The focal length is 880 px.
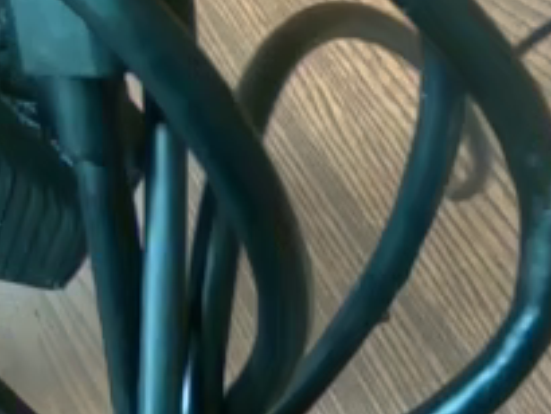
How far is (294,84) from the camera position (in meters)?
0.432

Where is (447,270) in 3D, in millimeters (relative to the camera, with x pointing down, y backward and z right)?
(25, -354, 67)

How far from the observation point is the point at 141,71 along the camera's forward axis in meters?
0.073

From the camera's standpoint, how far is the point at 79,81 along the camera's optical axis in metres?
0.077

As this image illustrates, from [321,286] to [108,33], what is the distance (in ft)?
1.034

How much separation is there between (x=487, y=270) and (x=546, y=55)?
93 millimetres

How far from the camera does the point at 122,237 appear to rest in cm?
8.3

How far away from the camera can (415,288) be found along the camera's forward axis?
35.8cm

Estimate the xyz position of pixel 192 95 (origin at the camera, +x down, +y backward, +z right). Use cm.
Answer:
(-1.0, -7.5, -0.7)

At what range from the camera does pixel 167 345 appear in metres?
0.088

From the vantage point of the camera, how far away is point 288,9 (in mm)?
454

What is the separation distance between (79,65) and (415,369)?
289 millimetres

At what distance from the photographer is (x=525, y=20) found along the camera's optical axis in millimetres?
380

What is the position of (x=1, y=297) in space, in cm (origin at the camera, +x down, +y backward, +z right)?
(5.2, -48.8, -15.8)

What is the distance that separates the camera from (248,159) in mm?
81
